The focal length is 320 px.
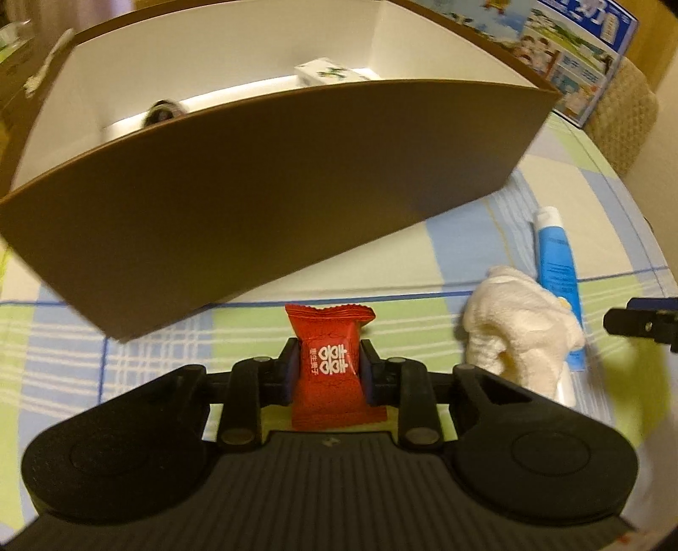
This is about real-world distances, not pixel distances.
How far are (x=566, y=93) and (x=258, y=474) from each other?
661 mm

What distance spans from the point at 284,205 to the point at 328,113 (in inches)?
1.86

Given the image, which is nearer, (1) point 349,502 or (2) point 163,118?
(1) point 349,502

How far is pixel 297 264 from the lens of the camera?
0.190 meters

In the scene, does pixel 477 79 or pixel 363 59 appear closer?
pixel 477 79

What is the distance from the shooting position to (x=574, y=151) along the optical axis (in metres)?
0.364

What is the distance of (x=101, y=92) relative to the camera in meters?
0.214

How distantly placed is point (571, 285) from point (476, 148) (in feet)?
0.463

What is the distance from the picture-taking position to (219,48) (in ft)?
0.825

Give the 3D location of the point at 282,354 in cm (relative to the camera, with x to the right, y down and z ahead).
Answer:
(-1.9, 3.4, 12.3)

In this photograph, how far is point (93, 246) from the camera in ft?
0.305

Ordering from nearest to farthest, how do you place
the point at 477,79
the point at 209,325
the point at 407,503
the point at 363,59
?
the point at 407,503, the point at 209,325, the point at 477,79, the point at 363,59

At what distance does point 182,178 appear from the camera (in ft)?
0.313

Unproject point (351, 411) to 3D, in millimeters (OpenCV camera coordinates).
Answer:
(9, 65, 134)

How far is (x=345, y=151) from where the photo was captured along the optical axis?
0.126 m

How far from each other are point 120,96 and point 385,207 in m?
0.287

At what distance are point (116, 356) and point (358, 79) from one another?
302mm

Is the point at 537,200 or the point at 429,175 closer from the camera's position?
the point at 429,175

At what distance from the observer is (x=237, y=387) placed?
83 mm

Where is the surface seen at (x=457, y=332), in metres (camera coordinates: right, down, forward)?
(0.081, 0.041, 0.190)

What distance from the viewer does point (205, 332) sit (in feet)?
0.558

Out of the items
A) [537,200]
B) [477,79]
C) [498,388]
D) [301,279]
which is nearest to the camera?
[498,388]

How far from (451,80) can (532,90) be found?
89 mm
